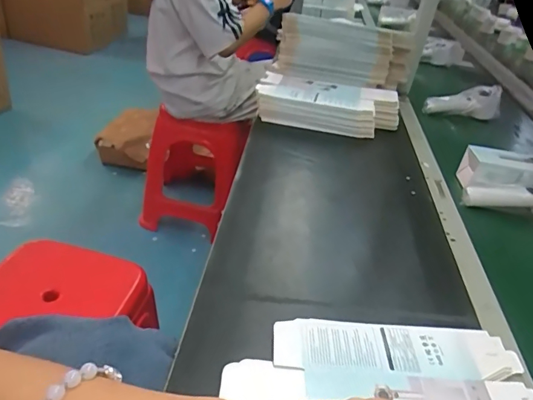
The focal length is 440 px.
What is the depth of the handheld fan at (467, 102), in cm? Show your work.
Edge pixels: (424, 103), (500, 103)
True size ≈ 16.9 cm
Size in pixels = 500 − 424 = 76 px
Depth = focal length × true size / size in pixels = 440 × 16.9 / 76 = 97.8 cm
